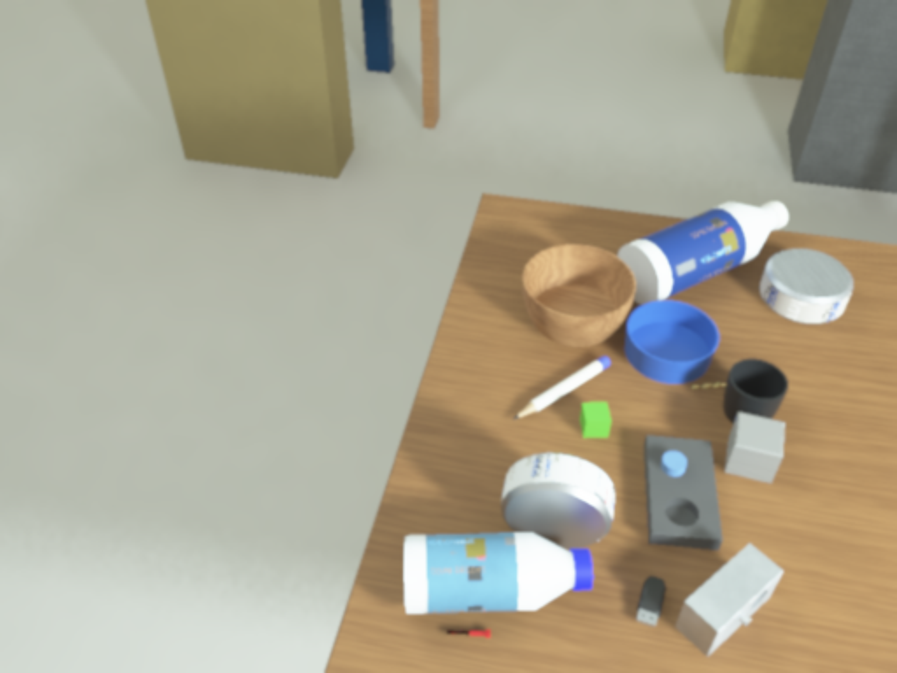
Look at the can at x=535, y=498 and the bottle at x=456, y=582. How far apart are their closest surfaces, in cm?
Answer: 1.0
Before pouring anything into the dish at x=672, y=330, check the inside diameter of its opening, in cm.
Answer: 8.3
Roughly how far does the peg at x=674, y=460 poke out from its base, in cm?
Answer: 0.9
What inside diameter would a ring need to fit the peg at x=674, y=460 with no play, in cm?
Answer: 2.0
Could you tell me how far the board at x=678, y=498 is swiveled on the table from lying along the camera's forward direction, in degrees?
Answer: 7
